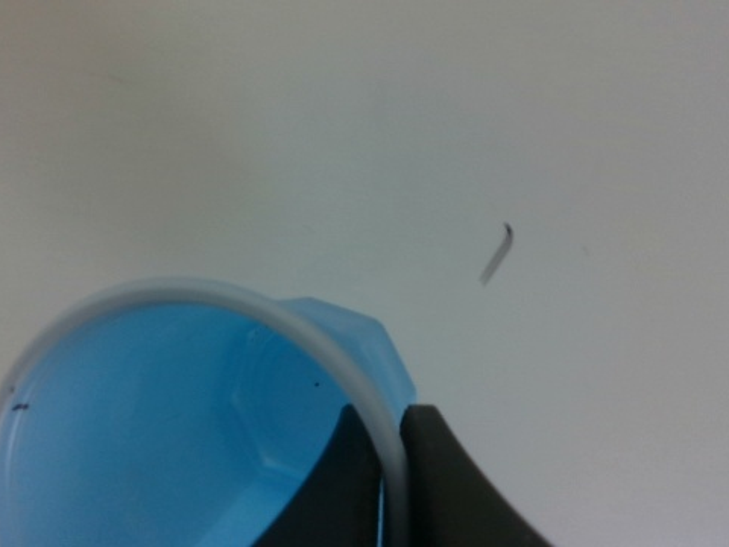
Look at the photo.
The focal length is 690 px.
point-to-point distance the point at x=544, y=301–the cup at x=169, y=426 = 135 mm
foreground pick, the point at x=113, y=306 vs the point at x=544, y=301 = The point at x=113, y=306
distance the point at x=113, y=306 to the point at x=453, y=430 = 132 mm
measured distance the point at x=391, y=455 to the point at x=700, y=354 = 174 mm
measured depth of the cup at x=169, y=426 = 160 mm
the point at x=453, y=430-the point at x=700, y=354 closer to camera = The point at x=453, y=430
